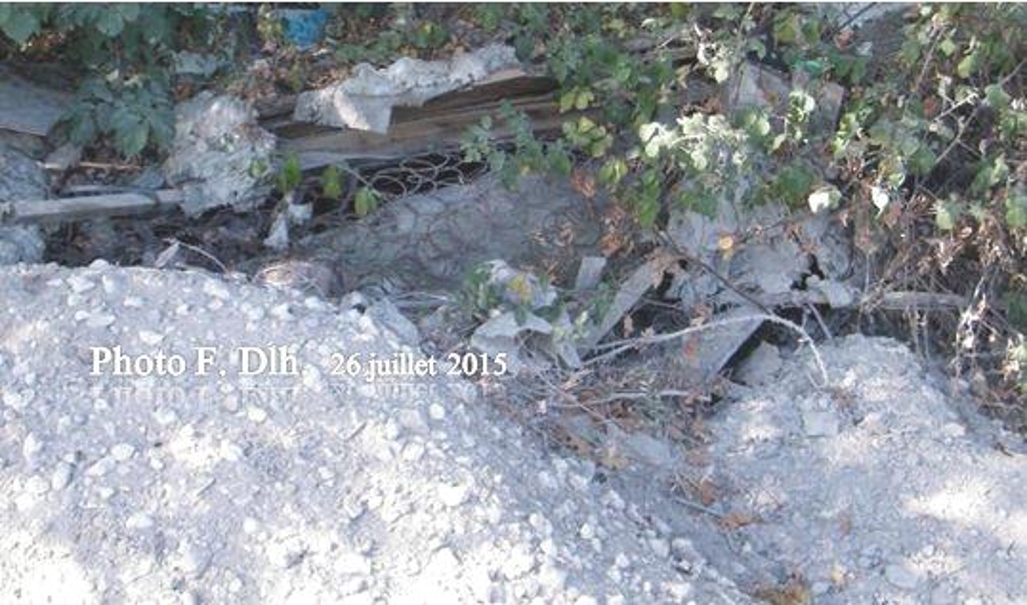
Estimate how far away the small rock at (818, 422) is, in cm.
337.7
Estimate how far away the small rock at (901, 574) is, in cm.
302.1
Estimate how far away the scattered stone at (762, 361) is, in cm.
367.6
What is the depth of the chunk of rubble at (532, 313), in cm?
334.8
